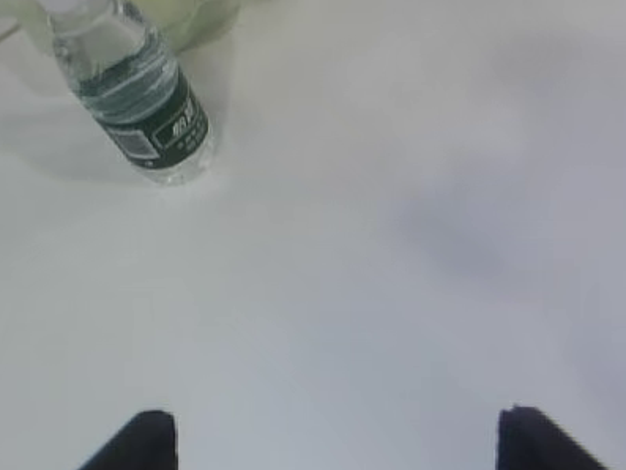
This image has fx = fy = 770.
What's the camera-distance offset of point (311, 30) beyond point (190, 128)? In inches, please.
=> 3
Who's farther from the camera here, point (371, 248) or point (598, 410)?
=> point (371, 248)
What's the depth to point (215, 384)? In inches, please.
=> 18
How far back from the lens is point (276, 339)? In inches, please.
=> 18
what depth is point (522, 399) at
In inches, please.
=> 16
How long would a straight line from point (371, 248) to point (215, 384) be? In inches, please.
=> 5
